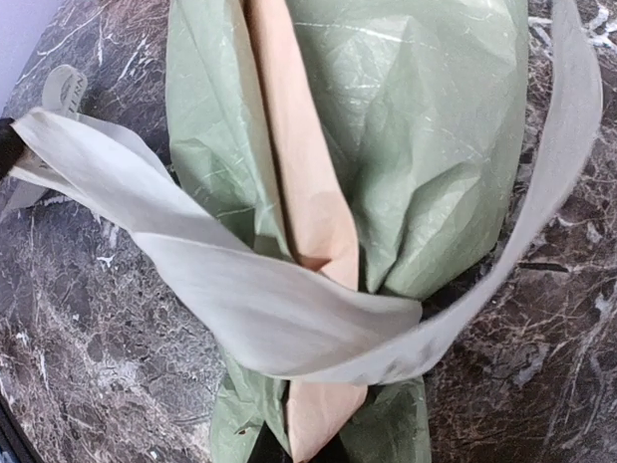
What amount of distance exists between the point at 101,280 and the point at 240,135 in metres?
0.149

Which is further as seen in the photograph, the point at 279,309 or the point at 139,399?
the point at 139,399

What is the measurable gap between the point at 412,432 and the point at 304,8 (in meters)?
0.110

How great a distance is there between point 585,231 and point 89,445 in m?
0.260

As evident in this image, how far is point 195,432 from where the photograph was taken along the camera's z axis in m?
0.121

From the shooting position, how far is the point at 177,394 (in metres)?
0.129

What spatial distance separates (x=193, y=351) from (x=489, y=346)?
11.1 centimetres

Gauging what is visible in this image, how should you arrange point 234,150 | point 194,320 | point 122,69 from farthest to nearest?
point 122,69 → point 194,320 → point 234,150

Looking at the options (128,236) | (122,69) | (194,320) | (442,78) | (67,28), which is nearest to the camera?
(442,78)

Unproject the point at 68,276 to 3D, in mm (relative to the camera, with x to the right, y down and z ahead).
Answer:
(-153, 29, 180)

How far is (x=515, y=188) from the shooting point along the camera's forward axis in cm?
9.7

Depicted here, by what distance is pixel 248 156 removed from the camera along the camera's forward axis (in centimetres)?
6.5

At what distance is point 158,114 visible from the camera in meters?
0.175

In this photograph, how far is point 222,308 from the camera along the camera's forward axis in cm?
6.5

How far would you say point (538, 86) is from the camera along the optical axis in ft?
0.328

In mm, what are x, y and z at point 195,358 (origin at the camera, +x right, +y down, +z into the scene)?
(-46, 53, 129)

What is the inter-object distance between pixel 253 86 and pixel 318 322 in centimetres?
4.7

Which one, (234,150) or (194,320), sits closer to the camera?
(234,150)

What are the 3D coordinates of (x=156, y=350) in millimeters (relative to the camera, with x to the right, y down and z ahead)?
(-68, 54, 138)

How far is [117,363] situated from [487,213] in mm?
174

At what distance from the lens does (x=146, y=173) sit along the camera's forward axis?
98mm

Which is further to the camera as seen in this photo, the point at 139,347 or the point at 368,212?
the point at 139,347

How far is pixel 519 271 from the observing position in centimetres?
9.2
